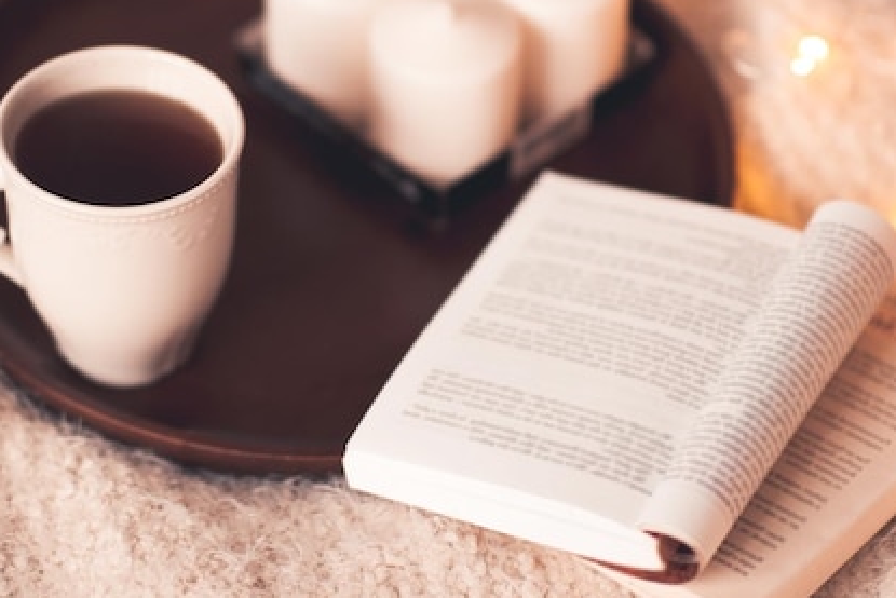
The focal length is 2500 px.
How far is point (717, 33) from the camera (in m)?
1.180
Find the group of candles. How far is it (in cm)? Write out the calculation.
Position in the image: (445, 11)
Endpoints: (264, 7), (627, 16)
Size in the image = √((627 − 264)² + (16 − 7)²) = 363 px
Actual size ≈ 15.4 cm
Distance from the camera = focal length × actual size ÷ size in the image = 2500 × 15.4 ÷ 363 = 106.1 cm
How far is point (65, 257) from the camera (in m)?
0.925
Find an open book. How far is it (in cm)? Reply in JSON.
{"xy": [674, 400], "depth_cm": 93.1}
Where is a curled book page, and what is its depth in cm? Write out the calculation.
Position in the image: (774, 378)
Endpoints: (661, 577), (873, 214)
Size in the image = √((873 − 661)² + (577 − 214)²) = 420 px
Actual size ≈ 15.6 cm
Distance from the camera = focal length × actual size ÷ size in the image = 2500 × 15.6 ÷ 420 = 92.9 cm
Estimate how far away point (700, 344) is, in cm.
95.3
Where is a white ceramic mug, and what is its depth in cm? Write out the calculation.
Position in the image: (96, 240)
Endpoints: (26, 76), (178, 365)
Size in the image = √((178 − 26)² + (365 − 76)²) = 327 px
Actual size ≈ 12.3 cm
Distance from the camera = focal length × actual size ÷ size in the image = 2500 × 12.3 ÷ 327 = 94.0 cm
